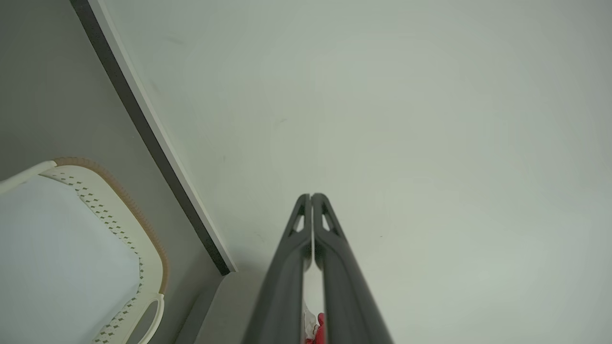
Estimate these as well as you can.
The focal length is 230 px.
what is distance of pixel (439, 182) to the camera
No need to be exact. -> About 24 in.
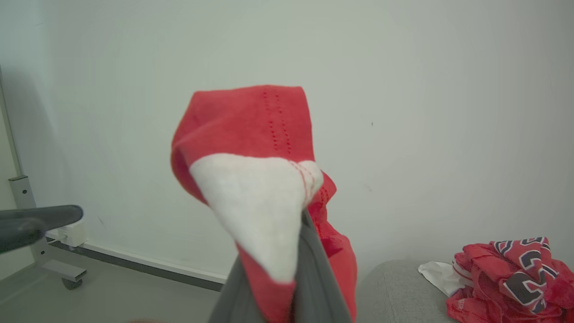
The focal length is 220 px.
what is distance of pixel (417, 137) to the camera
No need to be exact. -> About 19 in.
